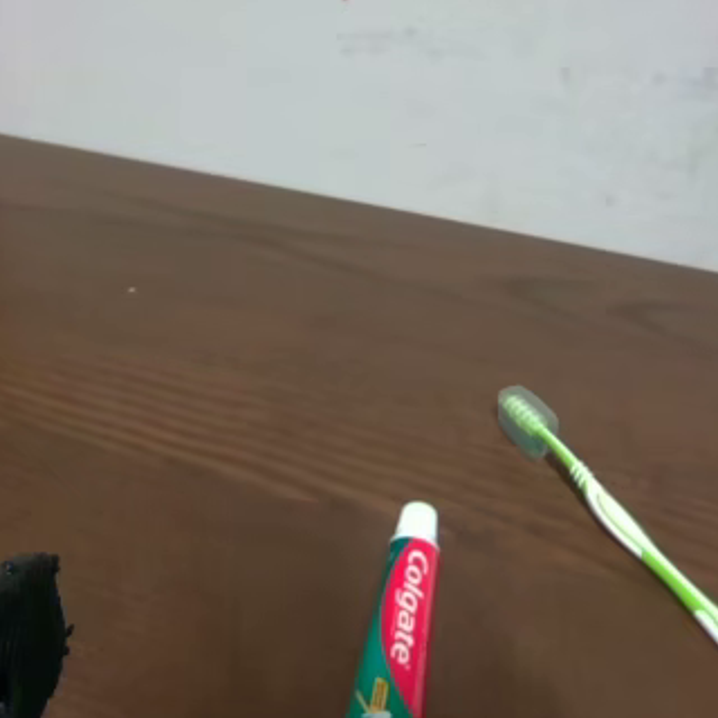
Input: If the green toothbrush at (528, 418) drifted to the right in the image, would it gain clearance from the red-and-green toothpaste tube at (402, 582)?
[A] no [B] yes
Output: B
Input: If the green toothbrush at (528, 418) and the red-and-green toothpaste tube at (402, 582) were packed into a tray keeping their left-to-right order from the photo, which end would the red-and-green toothpaste tube at (402, 582) go in, right or left?
[A] left [B] right
Output: A
